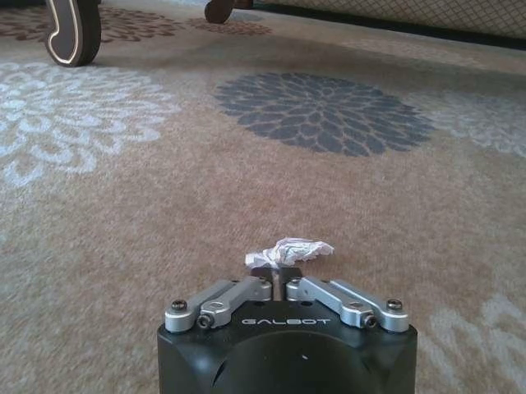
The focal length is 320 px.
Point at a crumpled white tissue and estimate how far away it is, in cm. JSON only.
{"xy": [289, 249], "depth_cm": 25.2}
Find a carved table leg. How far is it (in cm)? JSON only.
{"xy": [74, 32], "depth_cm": 57.3}
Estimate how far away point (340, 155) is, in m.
0.42
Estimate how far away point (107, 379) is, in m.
0.18
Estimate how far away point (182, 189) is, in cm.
33.2
